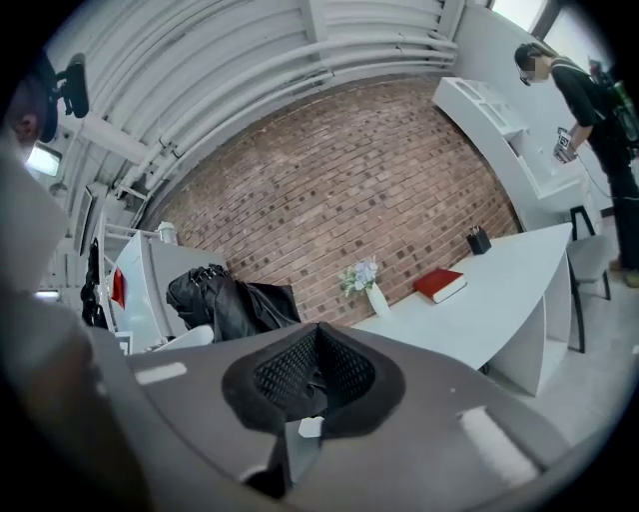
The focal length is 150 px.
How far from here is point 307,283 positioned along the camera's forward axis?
2.944 ft

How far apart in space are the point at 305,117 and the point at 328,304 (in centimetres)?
145.8

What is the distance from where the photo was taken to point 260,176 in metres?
1.02

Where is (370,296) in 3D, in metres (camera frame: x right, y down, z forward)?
(0.268, 0.243, 0.757)

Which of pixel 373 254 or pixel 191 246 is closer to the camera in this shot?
pixel 373 254

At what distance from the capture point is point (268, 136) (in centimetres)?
105.5

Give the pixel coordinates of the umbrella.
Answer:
(225, 300)

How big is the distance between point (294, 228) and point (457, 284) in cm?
91.6

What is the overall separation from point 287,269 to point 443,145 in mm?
1526

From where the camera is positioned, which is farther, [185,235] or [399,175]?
[185,235]

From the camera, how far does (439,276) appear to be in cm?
64.9

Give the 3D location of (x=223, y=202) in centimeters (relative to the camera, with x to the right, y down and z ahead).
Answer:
(-75.9, -37.6, 104.3)

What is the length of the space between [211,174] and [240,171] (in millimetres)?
340

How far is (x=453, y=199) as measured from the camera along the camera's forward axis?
2.682 feet

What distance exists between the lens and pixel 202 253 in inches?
28.56

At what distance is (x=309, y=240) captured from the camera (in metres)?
0.92

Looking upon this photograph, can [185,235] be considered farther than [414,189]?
Yes

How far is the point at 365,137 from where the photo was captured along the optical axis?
940 mm
